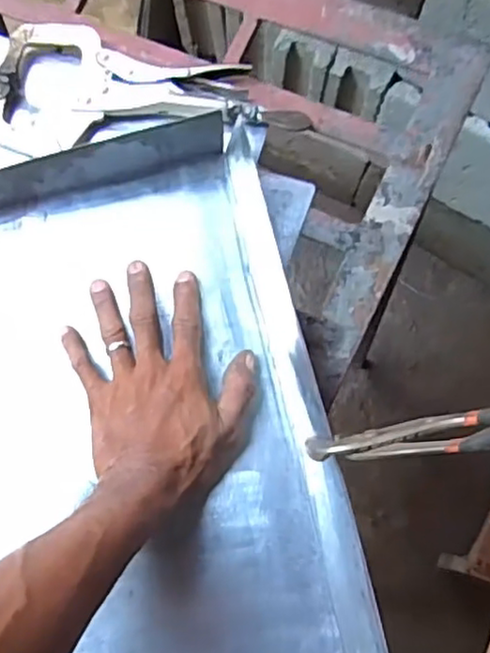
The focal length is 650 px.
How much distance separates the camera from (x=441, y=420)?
432 mm

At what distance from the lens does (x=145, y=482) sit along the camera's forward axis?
425mm

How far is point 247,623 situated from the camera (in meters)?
0.459

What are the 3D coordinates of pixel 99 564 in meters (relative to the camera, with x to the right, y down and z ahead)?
(-0.087, 0.143, 0.361)

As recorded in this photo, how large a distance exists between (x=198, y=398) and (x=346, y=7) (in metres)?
0.350

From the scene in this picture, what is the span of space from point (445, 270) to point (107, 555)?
46.60 inches

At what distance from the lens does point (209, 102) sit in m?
0.566

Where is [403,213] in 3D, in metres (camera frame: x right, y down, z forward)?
(0.117, -0.080, 0.553)

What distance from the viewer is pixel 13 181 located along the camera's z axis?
524 mm

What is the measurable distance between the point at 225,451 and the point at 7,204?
0.275 metres

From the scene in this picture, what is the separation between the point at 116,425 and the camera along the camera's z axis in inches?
18.22

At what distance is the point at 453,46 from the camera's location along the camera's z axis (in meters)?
0.591

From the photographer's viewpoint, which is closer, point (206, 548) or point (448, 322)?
point (206, 548)

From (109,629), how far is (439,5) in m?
0.865

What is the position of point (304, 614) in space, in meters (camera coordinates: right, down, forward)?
(0.044, 0.214, 0.459)

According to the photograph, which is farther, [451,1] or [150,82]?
[451,1]

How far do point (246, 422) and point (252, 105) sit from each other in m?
0.257

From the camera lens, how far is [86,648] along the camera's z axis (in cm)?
44.5

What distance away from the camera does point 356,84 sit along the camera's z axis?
1.171m

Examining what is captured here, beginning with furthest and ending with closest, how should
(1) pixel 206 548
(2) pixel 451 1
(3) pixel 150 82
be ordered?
(2) pixel 451 1
(3) pixel 150 82
(1) pixel 206 548

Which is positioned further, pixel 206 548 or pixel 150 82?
pixel 150 82

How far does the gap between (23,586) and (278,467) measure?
0.229 metres

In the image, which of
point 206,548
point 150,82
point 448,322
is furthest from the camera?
point 448,322
